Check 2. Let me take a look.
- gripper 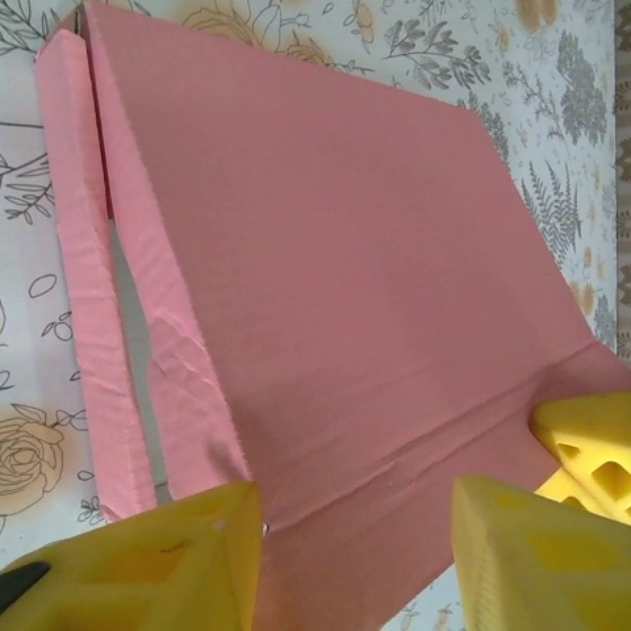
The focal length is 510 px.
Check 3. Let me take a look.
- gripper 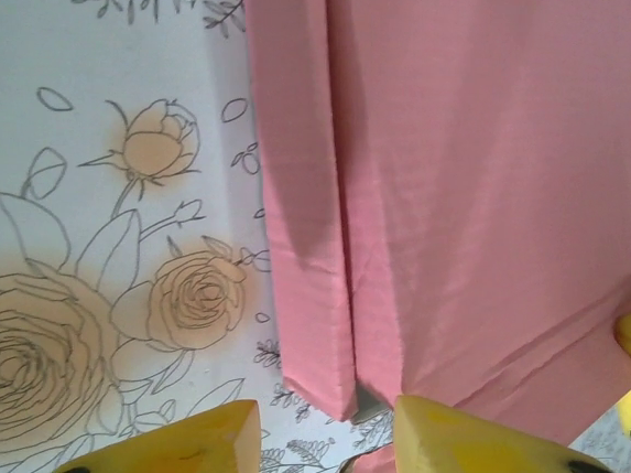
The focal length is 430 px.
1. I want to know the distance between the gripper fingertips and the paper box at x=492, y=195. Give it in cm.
7.4 cm.
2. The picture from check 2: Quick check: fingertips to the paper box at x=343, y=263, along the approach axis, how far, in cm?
6.8 cm.
